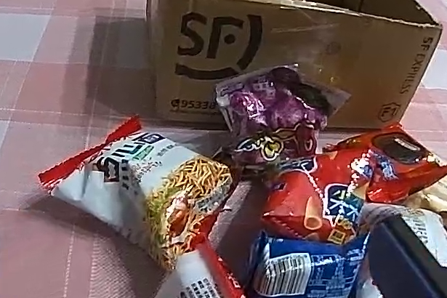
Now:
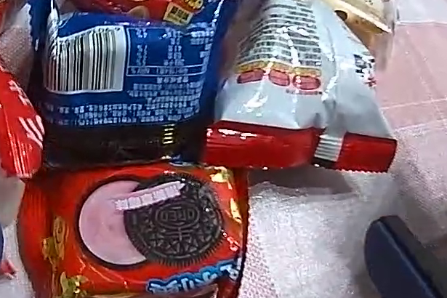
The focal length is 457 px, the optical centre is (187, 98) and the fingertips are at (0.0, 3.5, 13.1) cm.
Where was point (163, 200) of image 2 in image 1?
out of view
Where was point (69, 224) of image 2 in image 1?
out of view
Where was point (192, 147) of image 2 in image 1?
out of view
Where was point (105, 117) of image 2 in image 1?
out of view
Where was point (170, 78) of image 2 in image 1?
[334, 286]
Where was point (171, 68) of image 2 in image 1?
[335, 280]
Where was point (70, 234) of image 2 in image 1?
out of view
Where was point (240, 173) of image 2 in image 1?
out of view
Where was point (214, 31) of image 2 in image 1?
[363, 255]
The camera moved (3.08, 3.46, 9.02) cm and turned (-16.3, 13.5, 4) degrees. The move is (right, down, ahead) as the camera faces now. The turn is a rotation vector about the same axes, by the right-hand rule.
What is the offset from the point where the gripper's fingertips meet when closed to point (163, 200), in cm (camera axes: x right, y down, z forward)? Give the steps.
Match in image 1: out of view, so can't triangulate
Depth by eye ≈ 15.1 cm
Right of the camera = (x − centre x) × depth / focal length = (163 − 187) × 15.1 / 457 = -0.8 cm
Down from the camera = (y − centre y) × depth / focal length = (200 − 98) × 15.1 / 457 = 3.4 cm
From the fingertips = (right, down, depth) − fingertips = (-0.8, 3.4, 15.1) − (0.0, 3.5, 13.1) = (-0.8, -0.1, 2.0) cm
If I closed now, would that point be between the fingertips? no
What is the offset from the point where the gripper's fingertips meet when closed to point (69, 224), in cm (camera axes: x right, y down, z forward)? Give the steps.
Match in image 1: out of view, so can't triangulate
Depth by eye ≈ 14.3 cm
Right of the camera ≈ -3.9 cm
Down from the camera ≈ 4.2 cm
From the fingertips = (right, down, depth) − fingertips = (-3.9, 4.2, 14.3) − (0.0, 3.5, 13.1) = (-3.9, 0.7, 1.2) cm
If I closed now, would that point be between the fingertips? maybe
